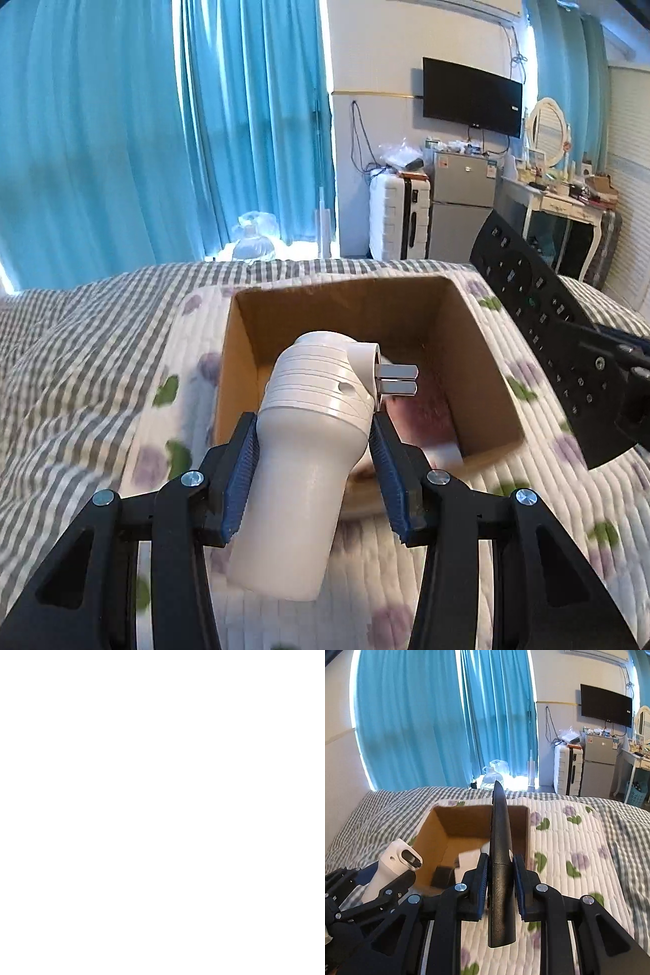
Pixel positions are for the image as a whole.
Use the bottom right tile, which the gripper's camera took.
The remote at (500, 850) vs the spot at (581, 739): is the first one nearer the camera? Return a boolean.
True
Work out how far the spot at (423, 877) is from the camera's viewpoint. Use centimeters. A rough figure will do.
About 29 centimeters
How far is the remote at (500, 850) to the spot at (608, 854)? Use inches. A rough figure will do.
About 13 inches
